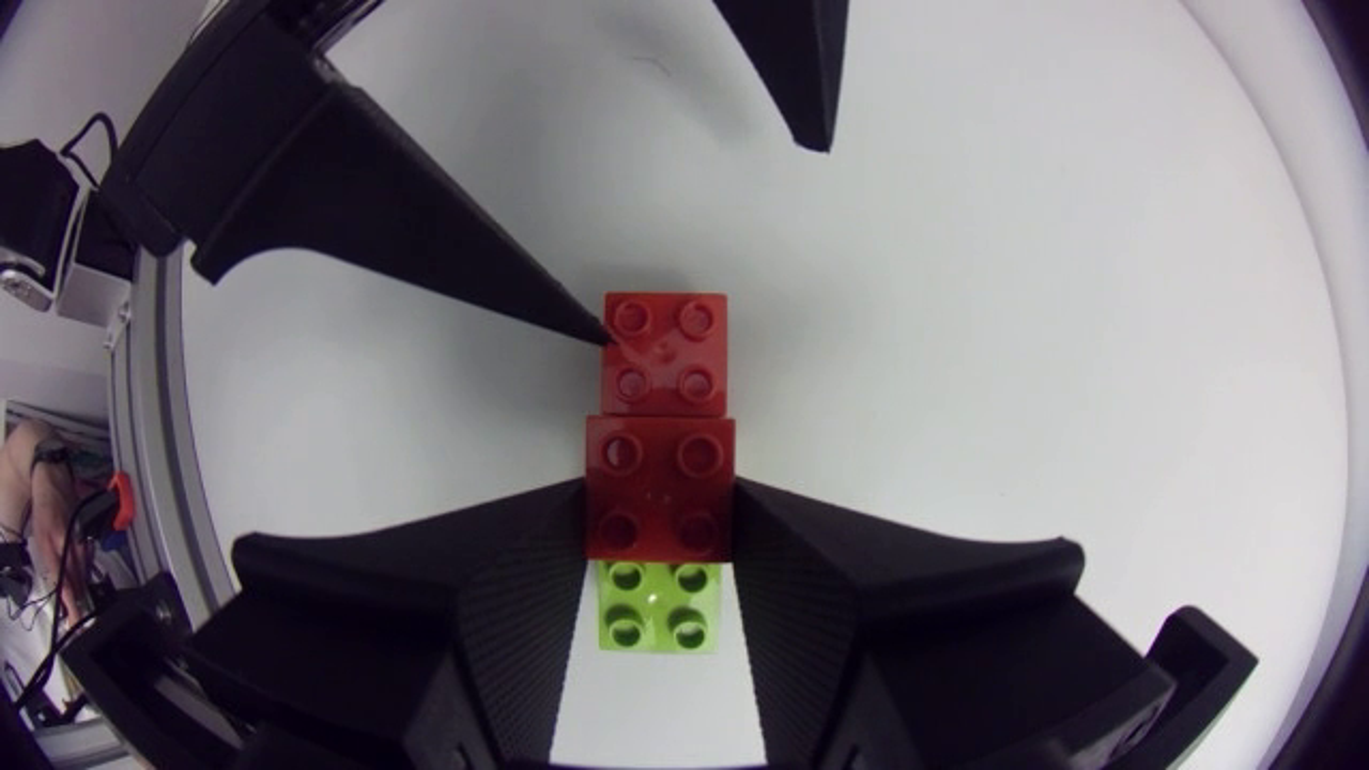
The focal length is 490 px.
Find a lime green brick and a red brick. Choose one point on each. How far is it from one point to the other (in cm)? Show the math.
Lime green brick: at (662, 602), depth ≈ 11.3 cm
Red brick: at (666, 349), depth ≈ 11.9 cm
Gap in the image plane ≈ 6.4 cm
Depth gap = 11.9 - 11.3 = 0.6 cm
Distance = √(gap in the image plane² + depth gap²) = √(6.4² + 0.6²) = 6.4 cm
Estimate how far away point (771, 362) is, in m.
0.15
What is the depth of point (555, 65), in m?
0.17
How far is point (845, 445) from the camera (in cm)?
14.0
